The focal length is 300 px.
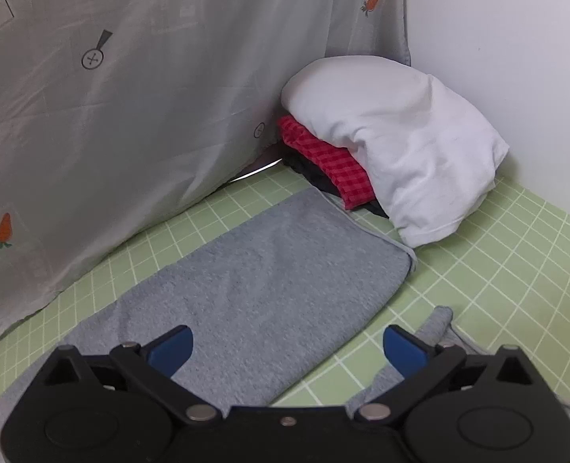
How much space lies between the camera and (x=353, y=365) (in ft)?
0.79

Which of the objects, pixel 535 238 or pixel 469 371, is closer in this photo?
pixel 469 371

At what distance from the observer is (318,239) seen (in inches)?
14.92

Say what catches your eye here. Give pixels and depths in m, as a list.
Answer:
- white garment [399, 146]: 0.329 m

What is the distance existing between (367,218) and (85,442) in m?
0.39

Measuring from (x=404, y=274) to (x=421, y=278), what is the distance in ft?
0.07

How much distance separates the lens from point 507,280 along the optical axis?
0.27 meters

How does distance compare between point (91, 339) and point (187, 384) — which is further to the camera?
point (91, 339)

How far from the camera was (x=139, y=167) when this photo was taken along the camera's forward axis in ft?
1.28

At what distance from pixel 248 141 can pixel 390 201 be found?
0.811 ft

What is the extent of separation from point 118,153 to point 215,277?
0.22 meters

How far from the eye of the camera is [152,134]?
37.2cm

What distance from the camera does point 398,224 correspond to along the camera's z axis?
1.093 feet

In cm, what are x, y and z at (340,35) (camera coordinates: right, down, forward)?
(9.3, -34.4, 42.3)

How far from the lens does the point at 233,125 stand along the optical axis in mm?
422

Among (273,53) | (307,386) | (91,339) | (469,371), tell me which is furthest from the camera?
(273,53)

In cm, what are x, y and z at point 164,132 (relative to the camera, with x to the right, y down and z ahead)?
(-17.1, -14.4, 38.0)

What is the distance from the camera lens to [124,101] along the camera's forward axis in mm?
316
